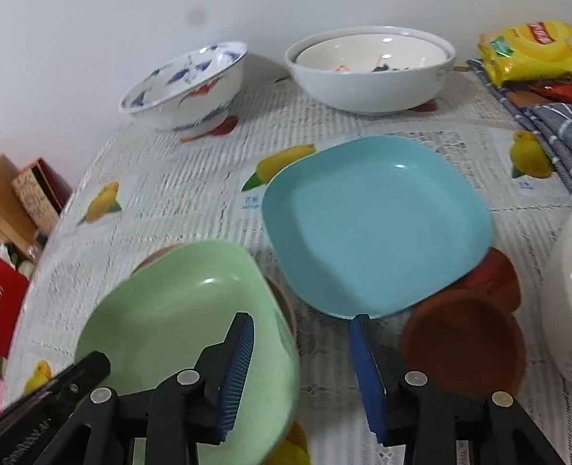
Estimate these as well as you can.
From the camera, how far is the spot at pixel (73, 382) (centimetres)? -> 12.0
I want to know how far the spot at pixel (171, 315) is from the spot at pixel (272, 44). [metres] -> 0.393
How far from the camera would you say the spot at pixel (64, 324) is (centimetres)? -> 22.6
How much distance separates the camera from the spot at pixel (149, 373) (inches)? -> 6.0
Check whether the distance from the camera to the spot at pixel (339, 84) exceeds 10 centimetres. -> yes
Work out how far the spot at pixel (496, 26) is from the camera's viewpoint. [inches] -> 11.3
